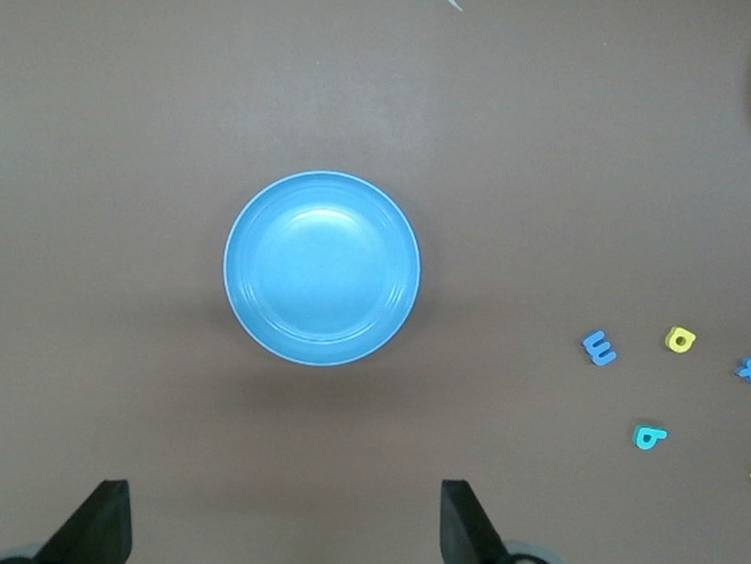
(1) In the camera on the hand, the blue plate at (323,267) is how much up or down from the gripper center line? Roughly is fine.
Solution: Around 5cm up, I think.
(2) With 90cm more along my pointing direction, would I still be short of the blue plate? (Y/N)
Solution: N
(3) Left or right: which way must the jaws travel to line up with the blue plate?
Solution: Right, as far as I can tell.
